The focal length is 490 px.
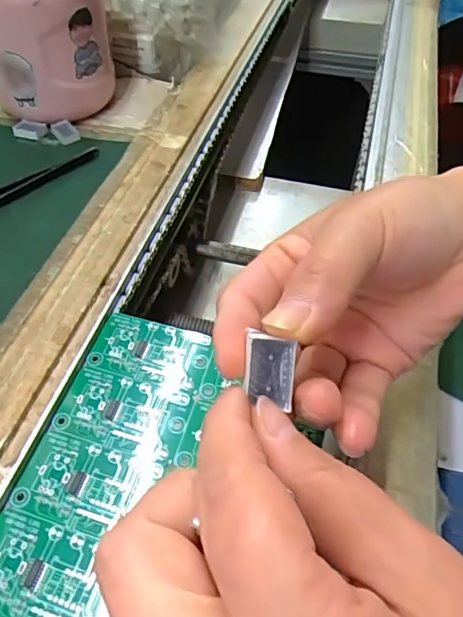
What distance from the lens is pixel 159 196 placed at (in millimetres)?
336

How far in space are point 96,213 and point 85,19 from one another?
15.2 cm

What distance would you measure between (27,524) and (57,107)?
300 mm

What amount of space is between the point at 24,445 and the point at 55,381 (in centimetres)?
3.4

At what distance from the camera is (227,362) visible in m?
0.154

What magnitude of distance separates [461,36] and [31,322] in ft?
3.889

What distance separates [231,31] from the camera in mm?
499

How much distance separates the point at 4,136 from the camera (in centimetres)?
37.7

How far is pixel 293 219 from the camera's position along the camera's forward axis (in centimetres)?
50.4

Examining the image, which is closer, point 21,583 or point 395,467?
point 21,583

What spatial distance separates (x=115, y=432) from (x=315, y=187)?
376mm

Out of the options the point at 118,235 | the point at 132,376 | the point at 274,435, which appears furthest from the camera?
the point at 118,235

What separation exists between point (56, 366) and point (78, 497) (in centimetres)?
6.6

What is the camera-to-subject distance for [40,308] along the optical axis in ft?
0.873

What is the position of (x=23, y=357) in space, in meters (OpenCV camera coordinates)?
(-0.106, 0.025, 0.247)

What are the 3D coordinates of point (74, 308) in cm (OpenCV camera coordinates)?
(-8.7, 0.0, 26.8)

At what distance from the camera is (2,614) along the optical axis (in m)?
0.190

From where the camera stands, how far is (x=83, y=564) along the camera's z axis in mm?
202

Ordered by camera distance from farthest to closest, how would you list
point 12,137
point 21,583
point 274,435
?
1. point 12,137
2. point 21,583
3. point 274,435

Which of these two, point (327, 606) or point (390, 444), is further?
point (390, 444)

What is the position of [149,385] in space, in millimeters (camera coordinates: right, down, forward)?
(-42, 38, 252)

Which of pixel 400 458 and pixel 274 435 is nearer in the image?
pixel 274 435

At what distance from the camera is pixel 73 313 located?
26.6 centimetres
